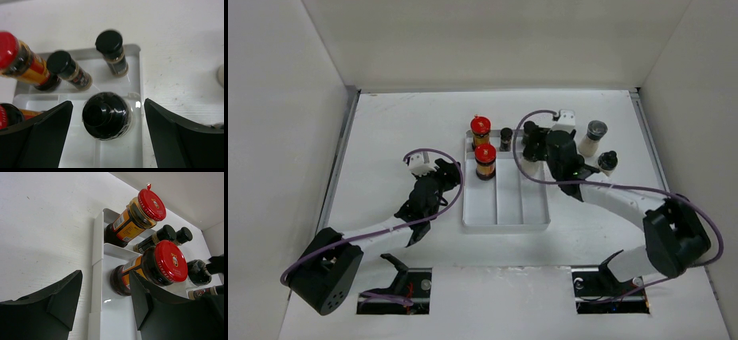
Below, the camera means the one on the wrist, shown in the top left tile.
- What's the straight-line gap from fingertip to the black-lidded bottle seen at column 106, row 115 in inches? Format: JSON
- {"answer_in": 0.8}
